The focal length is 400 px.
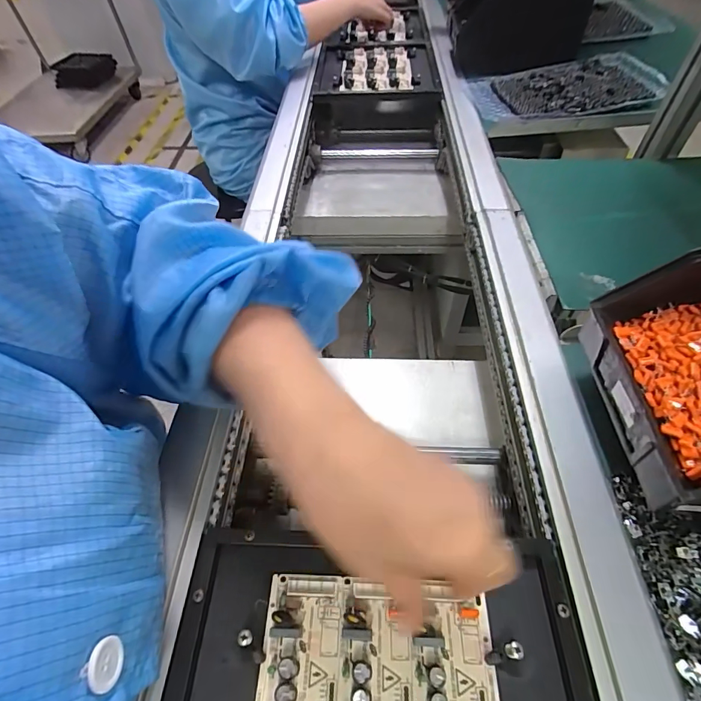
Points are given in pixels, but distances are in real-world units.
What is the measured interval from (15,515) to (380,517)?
152mm

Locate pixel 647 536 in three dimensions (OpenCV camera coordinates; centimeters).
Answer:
(19.6, 12.2, 26.4)

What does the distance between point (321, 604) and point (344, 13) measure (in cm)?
98.3

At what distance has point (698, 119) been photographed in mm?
517

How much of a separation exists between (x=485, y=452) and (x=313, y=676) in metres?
0.24

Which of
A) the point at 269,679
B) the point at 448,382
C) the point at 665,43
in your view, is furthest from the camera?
the point at 665,43

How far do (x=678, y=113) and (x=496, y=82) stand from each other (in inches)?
10.41

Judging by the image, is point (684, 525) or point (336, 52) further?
point (336, 52)

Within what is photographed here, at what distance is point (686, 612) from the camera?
0.784ft

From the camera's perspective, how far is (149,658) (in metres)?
0.20

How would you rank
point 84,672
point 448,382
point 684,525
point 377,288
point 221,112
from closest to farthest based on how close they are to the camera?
point 84,672 → point 684,525 → point 448,382 → point 221,112 → point 377,288

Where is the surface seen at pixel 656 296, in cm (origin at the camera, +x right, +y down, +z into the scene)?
(21.9, -3.9, 28.8)

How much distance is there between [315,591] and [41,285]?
236 millimetres

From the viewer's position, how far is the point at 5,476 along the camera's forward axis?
0.17 meters

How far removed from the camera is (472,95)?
0.66 meters

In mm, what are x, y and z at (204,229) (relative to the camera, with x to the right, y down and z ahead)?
(-90, -74, 248)

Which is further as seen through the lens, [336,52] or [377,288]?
[377,288]

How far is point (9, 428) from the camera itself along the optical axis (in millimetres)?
178

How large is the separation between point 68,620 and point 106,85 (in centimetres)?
276.4

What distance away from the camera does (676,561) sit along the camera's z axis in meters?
0.25

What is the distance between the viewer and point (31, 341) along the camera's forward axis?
207 millimetres

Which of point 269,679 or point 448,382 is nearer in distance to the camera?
point 269,679

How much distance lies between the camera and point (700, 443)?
0.24m
